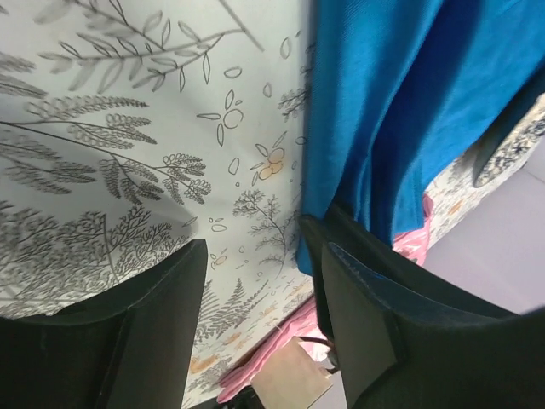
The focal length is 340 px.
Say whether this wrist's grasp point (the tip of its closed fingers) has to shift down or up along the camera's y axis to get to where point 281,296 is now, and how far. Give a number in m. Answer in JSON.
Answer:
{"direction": "down", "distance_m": 0.067}

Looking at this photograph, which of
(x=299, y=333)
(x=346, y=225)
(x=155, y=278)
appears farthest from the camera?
(x=299, y=333)

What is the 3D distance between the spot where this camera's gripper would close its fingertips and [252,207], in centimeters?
2.7

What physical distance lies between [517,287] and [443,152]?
2.183 feet

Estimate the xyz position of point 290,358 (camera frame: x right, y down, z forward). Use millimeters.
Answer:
(32, 196, 432)

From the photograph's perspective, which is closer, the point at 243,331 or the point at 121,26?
the point at 121,26

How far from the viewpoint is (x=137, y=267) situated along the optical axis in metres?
0.147

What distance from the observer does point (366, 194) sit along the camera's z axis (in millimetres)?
193

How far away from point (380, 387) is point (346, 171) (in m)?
0.121

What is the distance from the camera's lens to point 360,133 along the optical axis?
0.157m

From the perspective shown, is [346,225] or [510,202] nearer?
[346,225]

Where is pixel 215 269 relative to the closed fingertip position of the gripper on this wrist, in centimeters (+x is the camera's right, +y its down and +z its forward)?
(-2.8, 1.8, 4.5)

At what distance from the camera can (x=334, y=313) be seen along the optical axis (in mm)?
123

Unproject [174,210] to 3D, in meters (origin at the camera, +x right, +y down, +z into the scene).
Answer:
(-0.037, 0.001, 0.134)

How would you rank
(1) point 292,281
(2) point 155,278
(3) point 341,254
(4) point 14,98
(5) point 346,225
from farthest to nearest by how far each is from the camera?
(1) point 292,281, (5) point 346,225, (3) point 341,254, (2) point 155,278, (4) point 14,98

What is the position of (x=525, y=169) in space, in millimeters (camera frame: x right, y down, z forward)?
(633, -94, 804)

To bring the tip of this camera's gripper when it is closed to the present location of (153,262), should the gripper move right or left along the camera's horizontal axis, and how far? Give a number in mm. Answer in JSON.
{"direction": "left", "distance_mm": 50}

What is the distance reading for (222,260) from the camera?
19.1 cm

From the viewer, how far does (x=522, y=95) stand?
28.8 cm

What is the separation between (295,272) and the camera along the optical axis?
0.948ft

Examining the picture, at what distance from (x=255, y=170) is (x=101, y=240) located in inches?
2.67

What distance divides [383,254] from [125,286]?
132 millimetres

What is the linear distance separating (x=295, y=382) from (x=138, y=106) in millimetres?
418

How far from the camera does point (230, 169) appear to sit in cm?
13.7

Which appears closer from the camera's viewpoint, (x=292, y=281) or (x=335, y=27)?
(x=335, y=27)

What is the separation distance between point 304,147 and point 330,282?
0.065m

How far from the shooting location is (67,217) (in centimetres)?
10.5
